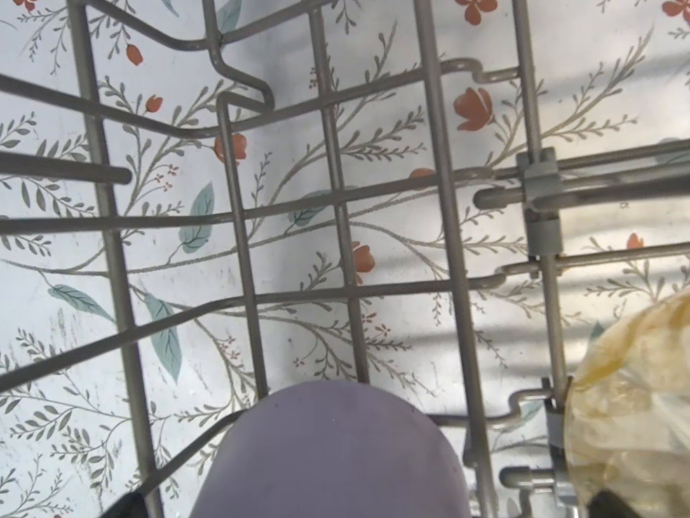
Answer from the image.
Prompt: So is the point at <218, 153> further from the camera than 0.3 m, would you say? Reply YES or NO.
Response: NO

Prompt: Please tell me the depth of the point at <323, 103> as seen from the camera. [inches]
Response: approx. 7.5 in

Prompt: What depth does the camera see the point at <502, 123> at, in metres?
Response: approx. 0.180 m

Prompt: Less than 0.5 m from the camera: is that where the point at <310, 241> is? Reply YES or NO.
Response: YES

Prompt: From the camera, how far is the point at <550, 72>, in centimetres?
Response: approx. 17.4 cm

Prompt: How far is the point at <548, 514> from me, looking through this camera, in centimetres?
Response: approx. 18.5 cm

